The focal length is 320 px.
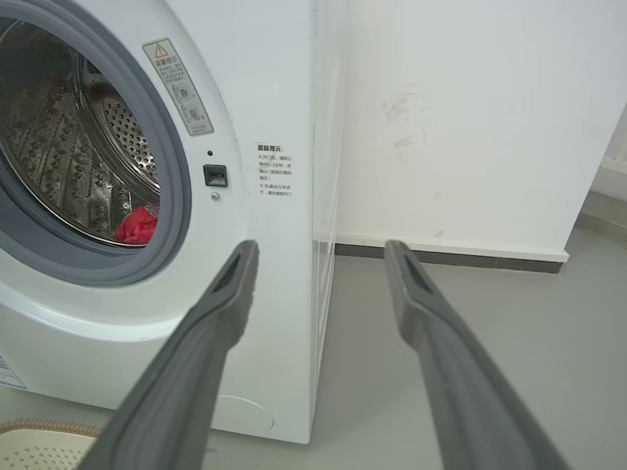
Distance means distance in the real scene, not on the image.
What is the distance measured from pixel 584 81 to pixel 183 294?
0.93 meters

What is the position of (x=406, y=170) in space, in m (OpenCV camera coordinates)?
(0.253, -0.178, 0.869)

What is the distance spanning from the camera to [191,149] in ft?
1.01

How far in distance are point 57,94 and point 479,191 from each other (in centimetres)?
101.2

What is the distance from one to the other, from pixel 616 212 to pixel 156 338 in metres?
1.49

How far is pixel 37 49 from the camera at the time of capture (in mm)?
495

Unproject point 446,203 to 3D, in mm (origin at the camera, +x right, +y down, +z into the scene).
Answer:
(372, -90, 894)

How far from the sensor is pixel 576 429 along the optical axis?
55.7cm

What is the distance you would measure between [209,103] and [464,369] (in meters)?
0.29

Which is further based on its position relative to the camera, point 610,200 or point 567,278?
point 610,200

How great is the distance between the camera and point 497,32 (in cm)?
67.7

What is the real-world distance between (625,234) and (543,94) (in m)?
0.70

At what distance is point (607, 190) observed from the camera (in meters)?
1.17

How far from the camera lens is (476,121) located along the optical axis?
77.7 cm

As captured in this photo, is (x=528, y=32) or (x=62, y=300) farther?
(x=528, y=32)

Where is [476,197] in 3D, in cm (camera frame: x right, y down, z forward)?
(44.6, -10.4, 86.9)

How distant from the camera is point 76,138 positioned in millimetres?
676

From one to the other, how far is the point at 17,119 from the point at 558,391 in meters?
1.16

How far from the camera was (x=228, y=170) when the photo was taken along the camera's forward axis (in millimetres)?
312

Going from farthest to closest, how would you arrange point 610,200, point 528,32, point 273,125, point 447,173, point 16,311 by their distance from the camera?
point 610,200
point 447,173
point 528,32
point 16,311
point 273,125

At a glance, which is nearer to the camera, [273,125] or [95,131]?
[273,125]

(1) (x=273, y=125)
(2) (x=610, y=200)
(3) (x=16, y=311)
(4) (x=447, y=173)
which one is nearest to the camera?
(1) (x=273, y=125)

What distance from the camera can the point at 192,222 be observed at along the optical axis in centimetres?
35.2
